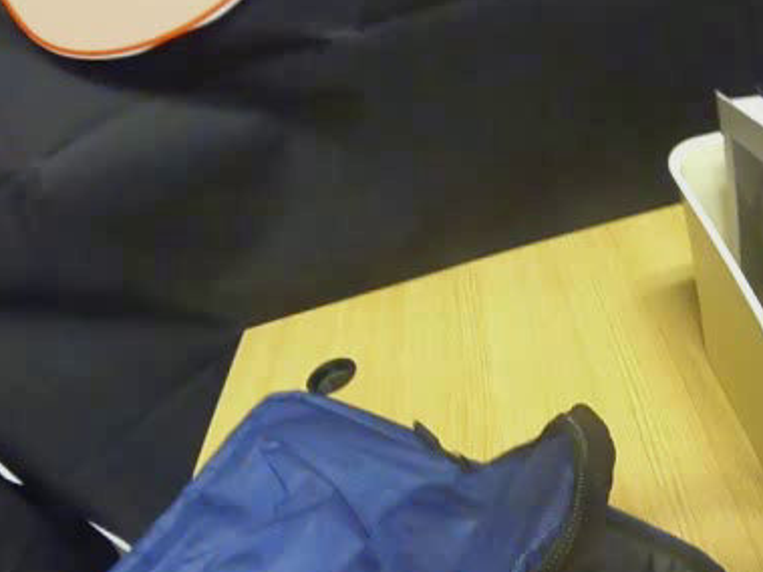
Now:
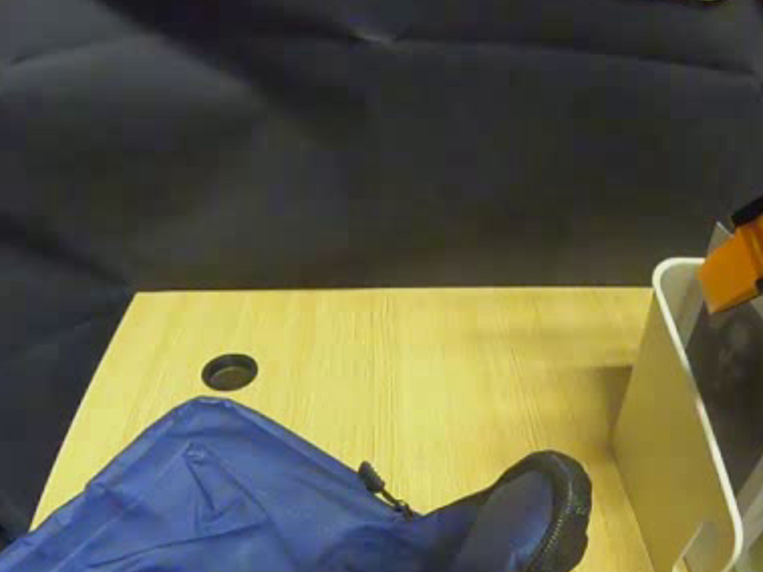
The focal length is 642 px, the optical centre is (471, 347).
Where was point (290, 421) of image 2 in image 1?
[375, 402]
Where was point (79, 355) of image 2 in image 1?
[203, 396]
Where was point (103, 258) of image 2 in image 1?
[202, 306]
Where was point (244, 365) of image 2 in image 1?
[344, 367]
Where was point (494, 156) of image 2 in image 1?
[505, 107]
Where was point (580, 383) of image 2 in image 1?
[663, 304]
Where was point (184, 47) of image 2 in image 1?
[185, 98]
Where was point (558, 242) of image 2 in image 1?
[610, 173]
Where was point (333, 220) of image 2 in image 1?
[386, 212]
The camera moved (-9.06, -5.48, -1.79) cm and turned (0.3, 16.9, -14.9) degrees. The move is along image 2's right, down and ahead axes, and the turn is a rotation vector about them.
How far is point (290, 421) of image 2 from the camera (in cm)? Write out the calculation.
Same point in image 1: (375, 402)
Lens distortion: too large to triangulate
Depth by eye: about 55.8 cm
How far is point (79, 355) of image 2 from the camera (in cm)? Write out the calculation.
Same point in image 1: (203, 396)
Lens distortion: too large to triangulate
Depth by eye: about 65.4 cm
